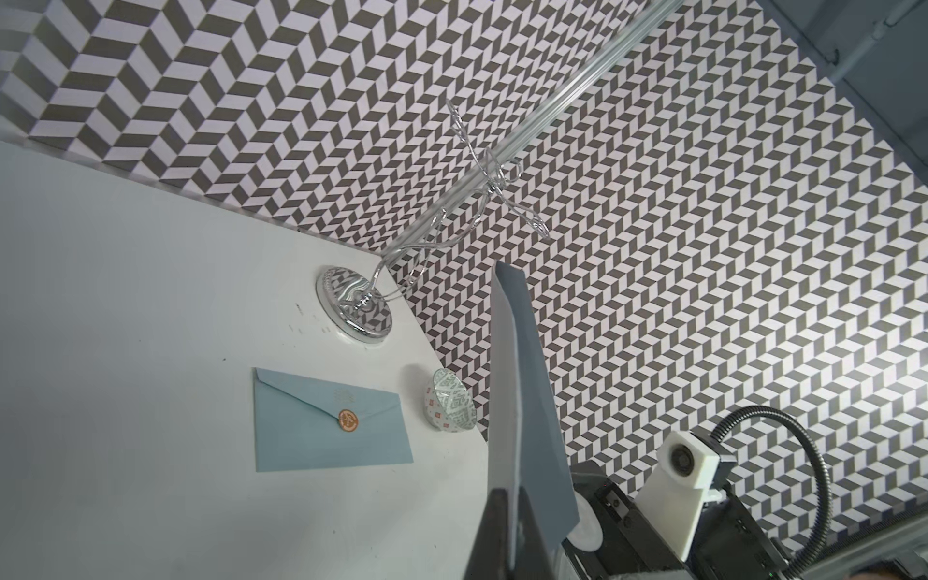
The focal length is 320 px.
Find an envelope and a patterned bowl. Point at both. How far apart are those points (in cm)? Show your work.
Envelope: at (301, 438), depth ≈ 37.0 cm
Patterned bowl: at (452, 393), depth ≈ 62.5 cm
Gap in the image plane ≈ 14.4 cm
Depth gap = 62.5 - 37.0 = 25.5 cm
Straight-line distance = √(gap in the image plane² + depth gap²) = √(14.4² + 25.5²) = 29.3 cm
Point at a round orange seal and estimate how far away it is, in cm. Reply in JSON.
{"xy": [346, 417], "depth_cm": 43.7}
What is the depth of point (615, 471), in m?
0.708
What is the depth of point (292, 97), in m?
0.411
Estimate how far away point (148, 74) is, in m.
0.318
